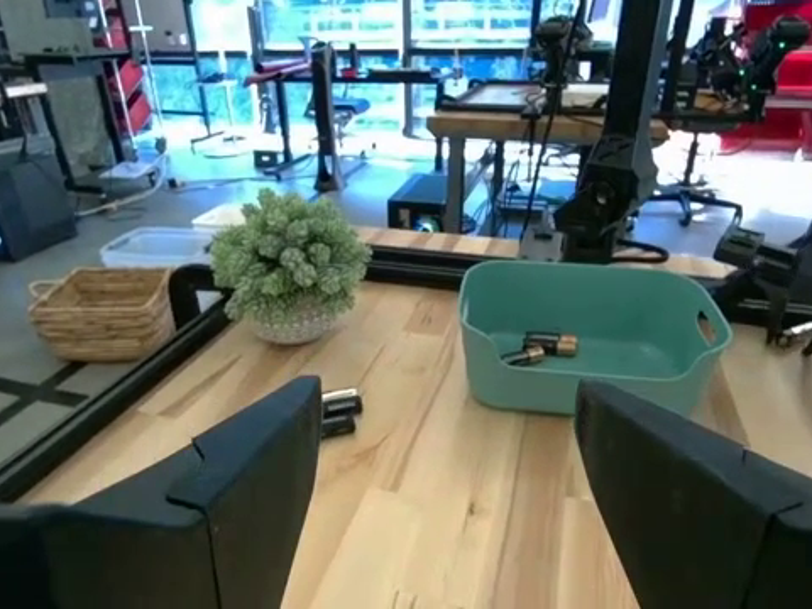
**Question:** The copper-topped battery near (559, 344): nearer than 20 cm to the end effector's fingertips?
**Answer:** no

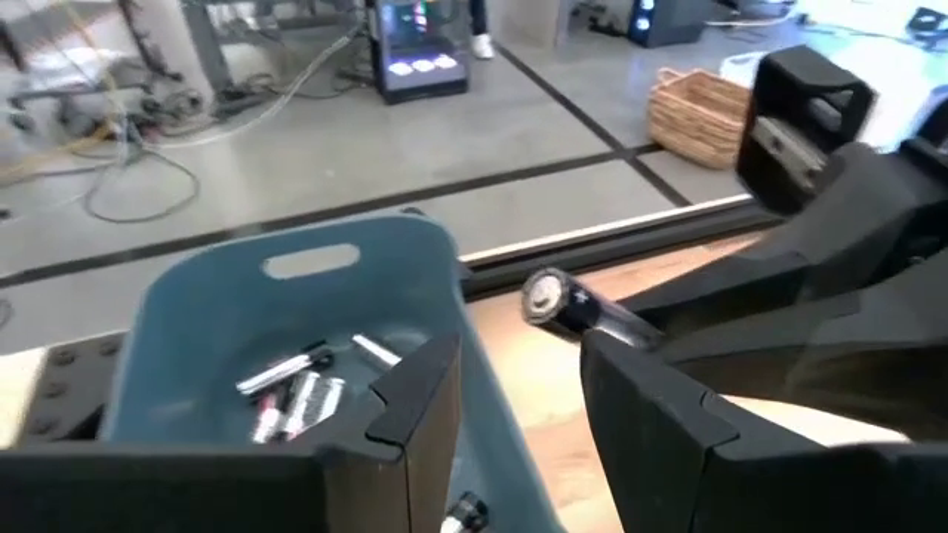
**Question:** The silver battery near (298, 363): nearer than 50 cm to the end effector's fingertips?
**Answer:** yes

